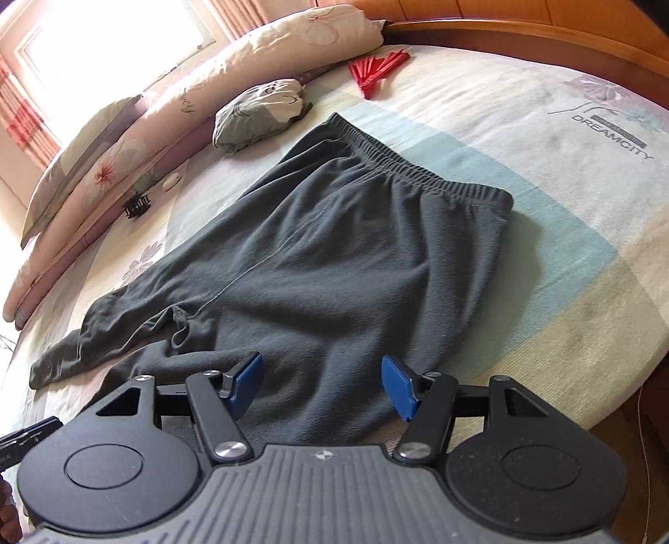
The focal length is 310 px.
Q: Estimate the real-world distance between the point at (200, 140) and the point at (213, 437).
A: 0.897 metres
Q: I need the actual distance from the point at (354, 394) to the point at (287, 215), not the on-screen one.
A: 0.200 metres
Q: Estimate depth: the point at (213, 437).
A: 0.062 metres
Q: how much further back is the point at (265, 55) compared to the point at (340, 206)
A: 0.389 metres
Q: How far is the point at (340, 206) to the point at (265, 55)?
A: 0.696 metres
